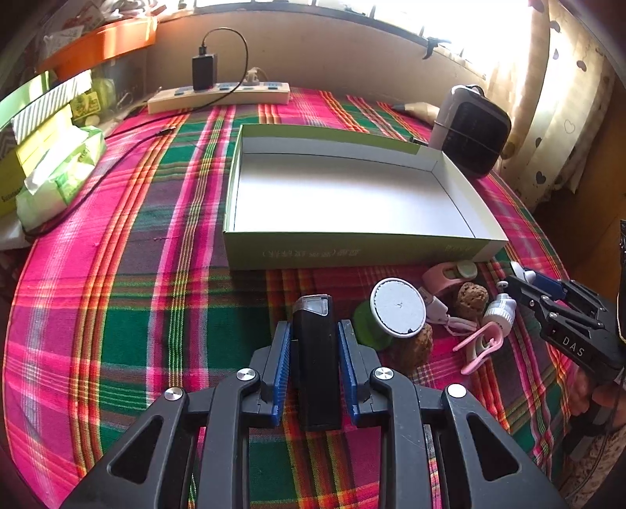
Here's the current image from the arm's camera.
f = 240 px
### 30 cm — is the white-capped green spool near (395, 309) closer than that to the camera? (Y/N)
Y.

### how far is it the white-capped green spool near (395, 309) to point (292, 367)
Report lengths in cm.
5.8

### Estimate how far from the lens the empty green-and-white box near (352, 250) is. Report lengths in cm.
14.5

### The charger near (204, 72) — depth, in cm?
26.7

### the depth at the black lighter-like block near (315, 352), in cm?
9.7

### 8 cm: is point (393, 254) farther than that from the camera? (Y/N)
Y.

